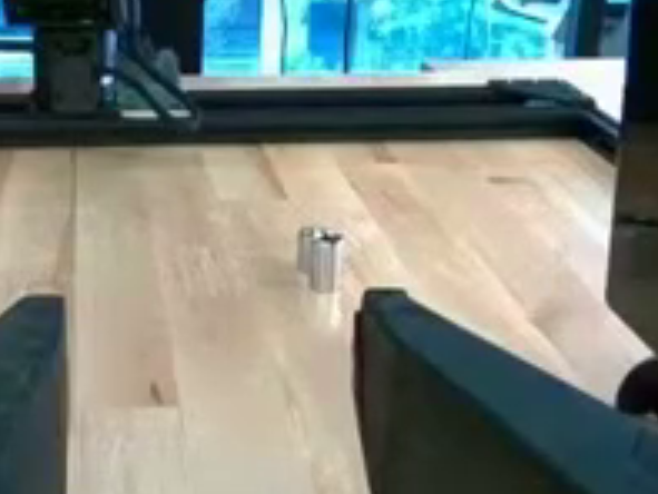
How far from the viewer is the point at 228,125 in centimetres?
77.7

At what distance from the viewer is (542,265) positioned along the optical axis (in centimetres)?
61.4

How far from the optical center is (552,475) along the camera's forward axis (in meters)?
0.07

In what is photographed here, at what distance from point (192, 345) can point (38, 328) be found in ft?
1.34

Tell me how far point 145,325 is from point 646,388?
0.22 meters

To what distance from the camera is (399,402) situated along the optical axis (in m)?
0.10

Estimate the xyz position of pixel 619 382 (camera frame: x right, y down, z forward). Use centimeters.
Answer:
(12.1, 5.7, 50.6)

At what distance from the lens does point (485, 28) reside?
10.382 ft

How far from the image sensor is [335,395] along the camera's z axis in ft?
1.55

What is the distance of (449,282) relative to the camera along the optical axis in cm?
58.7

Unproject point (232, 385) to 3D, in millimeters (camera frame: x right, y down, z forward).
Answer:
(-43, 59, 473)

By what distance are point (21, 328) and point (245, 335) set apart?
42.2 centimetres

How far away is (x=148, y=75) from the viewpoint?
773 millimetres

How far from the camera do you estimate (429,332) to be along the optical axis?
3.87 inches

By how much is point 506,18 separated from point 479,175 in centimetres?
252.0

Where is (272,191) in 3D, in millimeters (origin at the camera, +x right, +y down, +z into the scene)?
(-38, -35, 689)

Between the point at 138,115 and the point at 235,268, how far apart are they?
22.9 cm
